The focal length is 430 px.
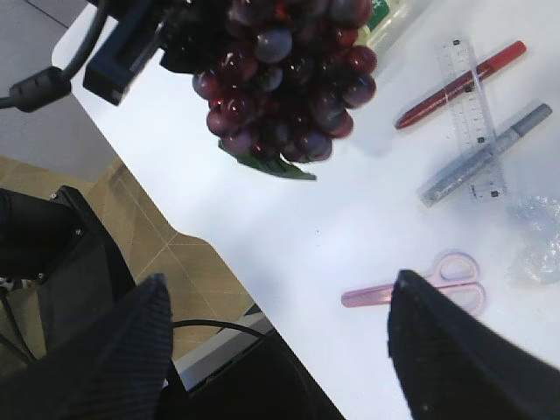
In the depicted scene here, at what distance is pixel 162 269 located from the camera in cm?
144.5

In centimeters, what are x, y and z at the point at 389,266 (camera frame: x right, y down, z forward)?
(10.2, 6.9, 40.5)

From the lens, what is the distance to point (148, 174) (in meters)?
0.56

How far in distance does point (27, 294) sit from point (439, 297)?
1944mm

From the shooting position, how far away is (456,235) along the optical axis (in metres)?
0.39

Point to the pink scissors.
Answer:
[437,279]

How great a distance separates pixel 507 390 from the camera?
66mm

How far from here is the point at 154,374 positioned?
0.10m

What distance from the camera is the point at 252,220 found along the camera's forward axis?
1.566 feet

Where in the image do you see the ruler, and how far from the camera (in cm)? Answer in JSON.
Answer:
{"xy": [472, 115], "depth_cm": 39.4}

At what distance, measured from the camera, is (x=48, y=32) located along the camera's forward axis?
107.6 cm

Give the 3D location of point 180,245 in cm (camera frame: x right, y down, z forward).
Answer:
(-33.7, 17.4, 143.1)

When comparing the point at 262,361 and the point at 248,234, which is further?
the point at 262,361

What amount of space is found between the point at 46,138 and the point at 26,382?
1443 millimetres

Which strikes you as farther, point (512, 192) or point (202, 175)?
point (202, 175)

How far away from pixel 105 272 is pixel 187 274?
0.90 m

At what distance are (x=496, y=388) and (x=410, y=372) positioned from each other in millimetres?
40

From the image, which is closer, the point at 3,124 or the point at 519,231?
the point at 519,231

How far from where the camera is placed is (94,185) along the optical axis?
5.441 feet
